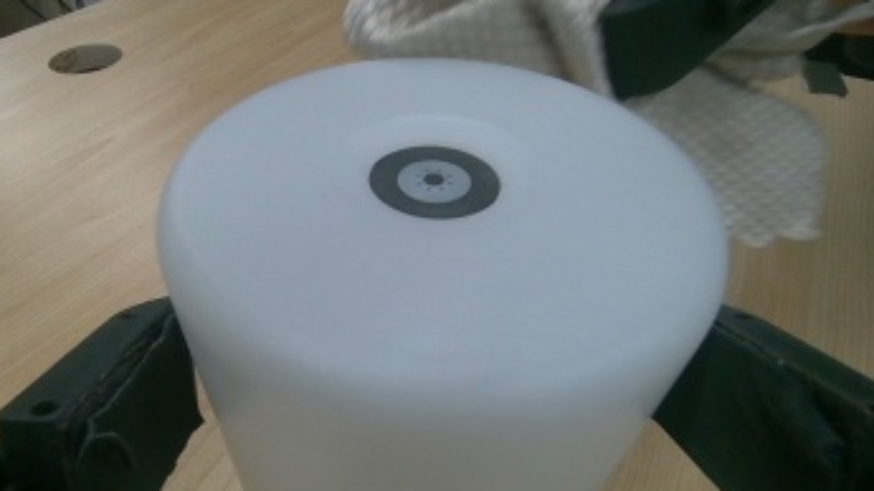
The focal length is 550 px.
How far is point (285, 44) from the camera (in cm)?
40.3
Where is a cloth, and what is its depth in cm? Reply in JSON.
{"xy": [751, 137], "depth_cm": 13.1}
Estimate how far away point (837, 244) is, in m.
0.253
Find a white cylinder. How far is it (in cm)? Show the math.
Pixel: (444, 239)
Opposite edges: (183, 327), (708, 327)
Size in the image = 708 − 183 = 525 px
Real size ≈ 5.8 cm
Distance from the camera = focal length × real size ÷ size in the image = 550 × 5.8 ÷ 525 = 6.1 cm
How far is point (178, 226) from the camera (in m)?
0.065
